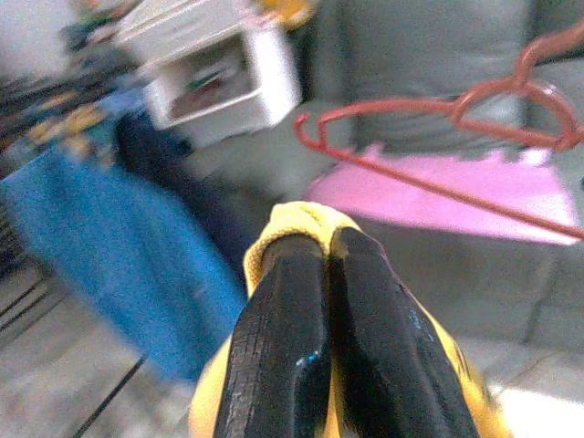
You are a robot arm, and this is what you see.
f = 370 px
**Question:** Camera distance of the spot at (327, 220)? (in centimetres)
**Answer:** 9.4 centimetres

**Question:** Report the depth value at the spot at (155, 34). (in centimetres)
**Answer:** 100.5 centimetres

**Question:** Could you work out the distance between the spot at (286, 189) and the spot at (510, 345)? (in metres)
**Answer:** 0.684 metres

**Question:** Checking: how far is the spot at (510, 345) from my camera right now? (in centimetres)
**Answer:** 91.8 centimetres

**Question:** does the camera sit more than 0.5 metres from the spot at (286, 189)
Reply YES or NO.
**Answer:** YES

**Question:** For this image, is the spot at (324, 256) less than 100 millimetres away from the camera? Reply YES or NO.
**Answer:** YES

